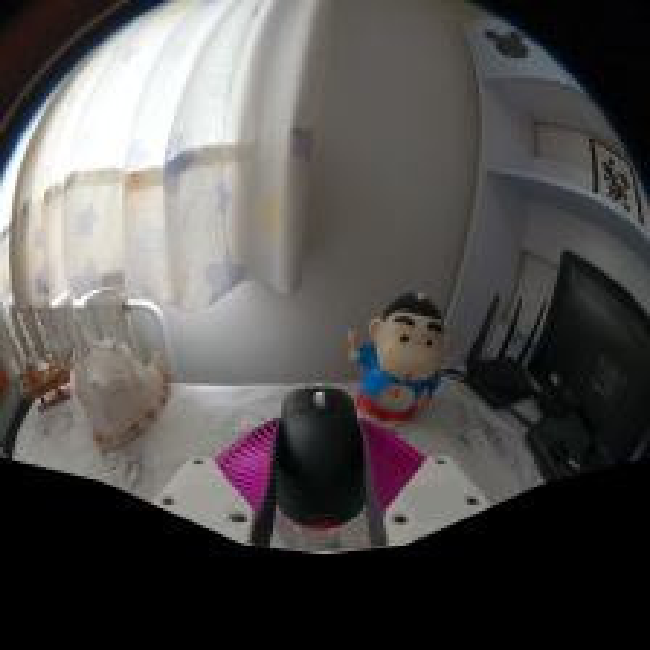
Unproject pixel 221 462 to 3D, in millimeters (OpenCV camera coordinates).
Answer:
(-45, 60, 92)

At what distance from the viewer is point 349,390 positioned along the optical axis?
0.491m

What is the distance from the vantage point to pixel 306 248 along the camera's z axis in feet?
1.888

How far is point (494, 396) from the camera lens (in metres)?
0.466

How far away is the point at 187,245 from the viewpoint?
0.405 meters

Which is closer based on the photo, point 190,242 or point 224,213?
point 190,242

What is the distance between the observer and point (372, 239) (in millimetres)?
590

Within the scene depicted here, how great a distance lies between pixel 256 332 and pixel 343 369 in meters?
0.294

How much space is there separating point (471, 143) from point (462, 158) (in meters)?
0.070

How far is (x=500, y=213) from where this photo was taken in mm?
564

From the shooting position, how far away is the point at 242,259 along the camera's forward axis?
56.1cm

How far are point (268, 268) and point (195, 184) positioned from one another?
25.3cm

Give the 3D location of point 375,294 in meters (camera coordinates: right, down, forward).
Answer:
(0.135, -0.079, 0.667)

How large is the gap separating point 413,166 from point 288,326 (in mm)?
531

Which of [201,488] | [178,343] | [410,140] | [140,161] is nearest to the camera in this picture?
[201,488]

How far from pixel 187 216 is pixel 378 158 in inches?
17.21

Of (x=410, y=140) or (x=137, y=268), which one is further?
(x=410, y=140)

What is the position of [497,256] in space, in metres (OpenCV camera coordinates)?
(0.538, -0.210, 0.637)

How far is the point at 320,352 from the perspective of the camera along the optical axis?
2.405 feet

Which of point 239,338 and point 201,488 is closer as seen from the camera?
point 201,488

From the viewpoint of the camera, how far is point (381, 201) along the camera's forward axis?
0.547 m

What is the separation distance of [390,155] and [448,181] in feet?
0.588

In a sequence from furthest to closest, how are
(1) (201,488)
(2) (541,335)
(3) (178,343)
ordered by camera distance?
1. (3) (178,343)
2. (2) (541,335)
3. (1) (201,488)
